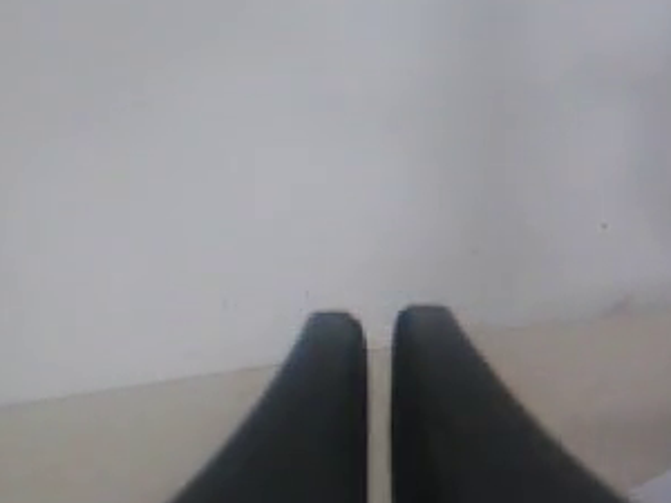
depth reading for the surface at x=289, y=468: 0.083 meters
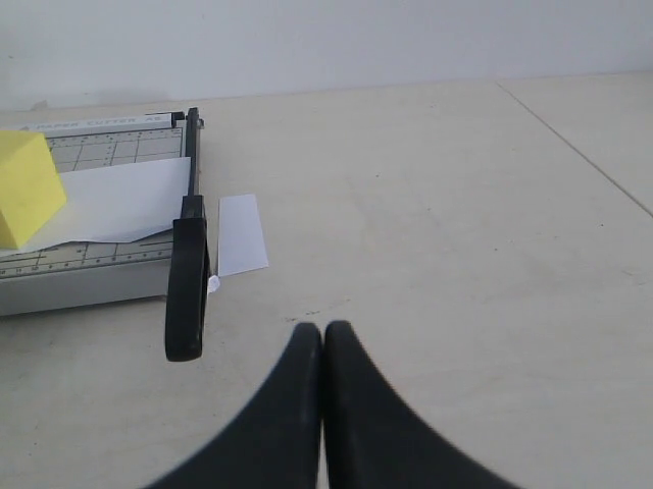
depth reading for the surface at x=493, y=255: 0.404 meters
